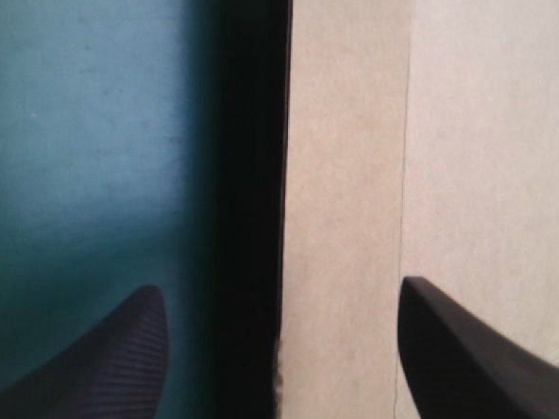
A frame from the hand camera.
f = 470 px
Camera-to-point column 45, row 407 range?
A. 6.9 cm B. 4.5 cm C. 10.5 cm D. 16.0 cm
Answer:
A.
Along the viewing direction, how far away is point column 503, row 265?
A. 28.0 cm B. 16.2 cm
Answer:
A.
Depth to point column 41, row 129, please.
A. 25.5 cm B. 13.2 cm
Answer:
B.
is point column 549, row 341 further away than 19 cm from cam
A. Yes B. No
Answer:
A.
